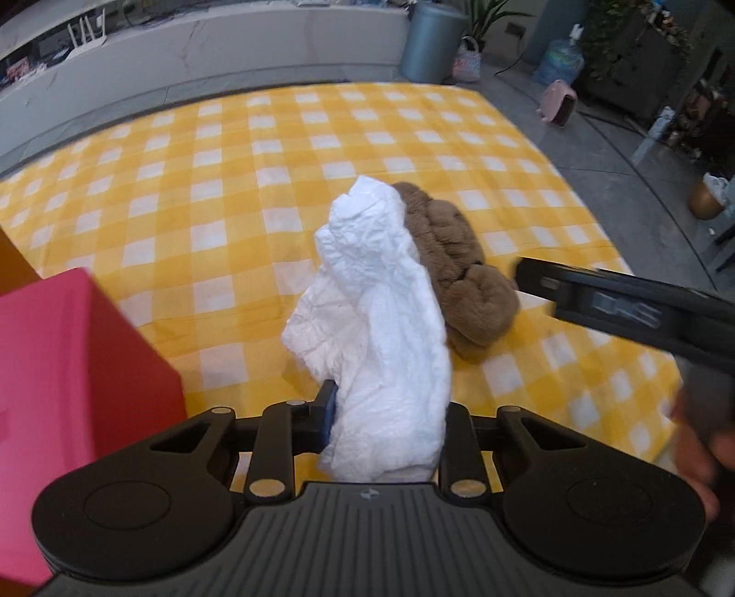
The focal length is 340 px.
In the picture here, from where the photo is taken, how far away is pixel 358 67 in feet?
4.22

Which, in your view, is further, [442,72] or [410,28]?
[442,72]

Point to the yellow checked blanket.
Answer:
(276, 152)

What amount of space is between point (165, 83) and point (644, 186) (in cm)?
238.4

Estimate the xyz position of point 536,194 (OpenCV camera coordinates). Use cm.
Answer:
(18.7, -12.4, 34.1)

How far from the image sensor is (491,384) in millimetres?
217

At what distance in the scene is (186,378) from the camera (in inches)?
7.42

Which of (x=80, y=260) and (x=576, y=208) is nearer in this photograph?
(x=80, y=260)

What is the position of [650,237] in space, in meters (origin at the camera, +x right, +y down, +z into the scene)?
(1.196, -0.290, 1.080)

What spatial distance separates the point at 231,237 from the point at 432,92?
1.220 ft

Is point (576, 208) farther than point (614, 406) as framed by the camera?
Yes

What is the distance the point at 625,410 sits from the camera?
226 mm

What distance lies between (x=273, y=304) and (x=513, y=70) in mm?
2364

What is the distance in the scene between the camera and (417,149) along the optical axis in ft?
1.11

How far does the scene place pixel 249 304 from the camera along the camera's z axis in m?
0.22

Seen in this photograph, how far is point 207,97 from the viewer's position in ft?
3.37

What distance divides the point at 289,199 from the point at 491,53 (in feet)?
7.08

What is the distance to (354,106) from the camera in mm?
371

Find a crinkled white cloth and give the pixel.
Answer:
(381, 317)
